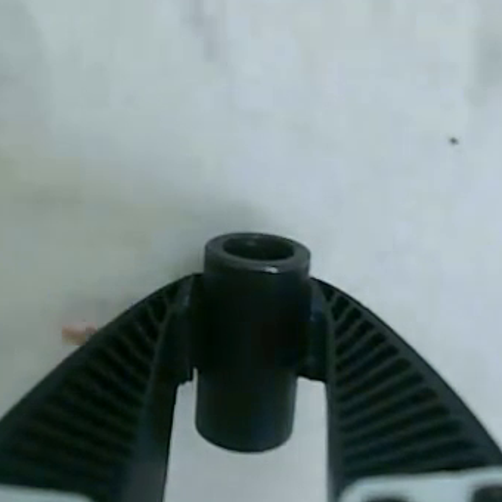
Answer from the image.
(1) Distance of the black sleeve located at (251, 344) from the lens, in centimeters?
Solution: Looks like 12.1 centimeters.
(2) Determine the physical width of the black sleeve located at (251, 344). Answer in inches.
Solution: Just about 0.8 inches.
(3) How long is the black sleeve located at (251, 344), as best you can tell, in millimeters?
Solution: Approximately 42 millimeters.
